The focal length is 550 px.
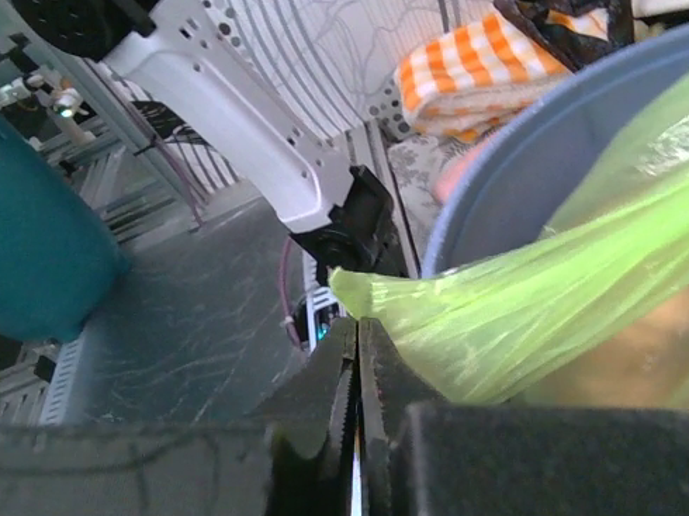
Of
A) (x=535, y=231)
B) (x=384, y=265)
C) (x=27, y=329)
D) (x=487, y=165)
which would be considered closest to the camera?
(x=487, y=165)

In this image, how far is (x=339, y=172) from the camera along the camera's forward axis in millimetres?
438

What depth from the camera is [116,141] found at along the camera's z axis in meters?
1.178

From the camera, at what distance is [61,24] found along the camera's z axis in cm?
32.9

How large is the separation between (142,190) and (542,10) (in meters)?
0.708

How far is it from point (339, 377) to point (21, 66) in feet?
2.848

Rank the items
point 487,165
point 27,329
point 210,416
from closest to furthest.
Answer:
point 487,165 → point 210,416 → point 27,329

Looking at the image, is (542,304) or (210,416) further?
(210,416)

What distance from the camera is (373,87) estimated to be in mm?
772

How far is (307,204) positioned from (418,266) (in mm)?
202

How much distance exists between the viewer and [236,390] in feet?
1.919

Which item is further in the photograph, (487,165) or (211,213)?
(211,213)

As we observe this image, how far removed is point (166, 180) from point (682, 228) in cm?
75.9

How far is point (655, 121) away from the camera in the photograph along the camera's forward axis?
7.30 inches

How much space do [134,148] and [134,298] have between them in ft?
0.692

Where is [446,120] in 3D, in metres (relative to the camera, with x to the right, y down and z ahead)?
(0.119, -0.161, 0.637)

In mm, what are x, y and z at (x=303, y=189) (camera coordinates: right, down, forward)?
(-31, -52, 415)

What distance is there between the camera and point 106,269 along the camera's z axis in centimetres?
78.4

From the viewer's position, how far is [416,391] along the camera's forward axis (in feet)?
0.299

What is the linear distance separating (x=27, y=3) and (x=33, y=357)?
0.583m

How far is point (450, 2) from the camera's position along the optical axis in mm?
699

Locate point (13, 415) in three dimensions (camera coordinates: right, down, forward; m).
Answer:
(-0.444, 0.211, 0.733)

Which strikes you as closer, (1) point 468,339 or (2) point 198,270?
(1) point 468,339
